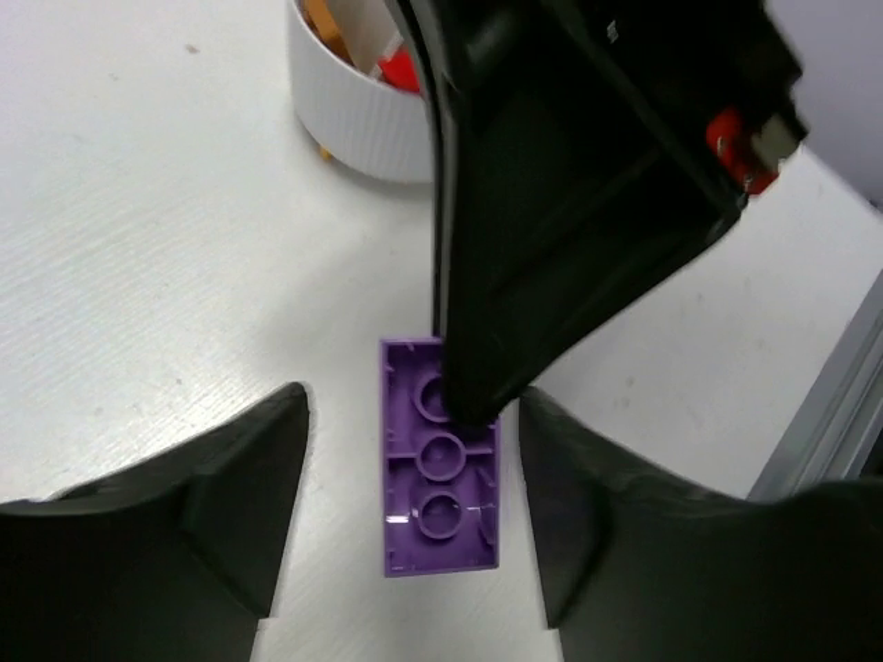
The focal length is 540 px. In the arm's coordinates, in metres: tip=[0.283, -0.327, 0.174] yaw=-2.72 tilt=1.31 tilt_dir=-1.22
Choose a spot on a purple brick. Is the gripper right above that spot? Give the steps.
Purple brick: at (439, 476)
Going straight down, the gripper lands at: (411, 397)
Error right in the picture ~ 0.008 m
Error up in the picture ~ -0.021 m
Picture right, in the arm's axes = (cos(yaw), sin(yaw)) = (cos(-2.72), sin(-2.72)) = (-0.912, -0.409)
Picture up, in the arm's axes = (-sin(yaw), cos(yaw)) = (0.409, -0.912)
Move = error right * picture right + error up * picture up = 0.008 * (-0.912, -0.409) + (-0.021) * (0.409, -0.912) = (-0.016, 0.016) m
Target = tip + move = (0.283, -0.327) + (-0.016, 0.016) = (0.267, -0.311) m
Length of the move = sqrt((-0.016)**2 + 0.016**2) = 0.023 m
Lined up (within 0.02 m)? 0.023 >= 0.02, so no
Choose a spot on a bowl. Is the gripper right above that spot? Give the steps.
Bowl: at (362, 124)
Going straight down, the gripper lands at: (411, 397)
Error right in the picture ~ -0.011 m
Error up in the picture ~ 0.188 m
Picture right, in the arm's axes = (cos(yaw), sin(yaw)) = (cos(-2.72), sin(-2.72)) = (-0.912, -0.409)
Picture up, in the arm's axes = (-sin(yaw), cos(yaw)) = (0.409, -0.912)
Move = error right * picture right + error up * picture up = -0.011 * (-0.912, -0.409) + 0.188 * (0.409, -0.912) = (0.087, -0.167) m
Target = tip + move = (0.283, -0.327) + (0.087, -0.167) = (0.370, -0.494) m
Length of the move = sqrt(0.087**2 + (-0.167)**2) = 0.188 m
Lined up (within 0.02 m)? 0.188 >= 0.02, so no
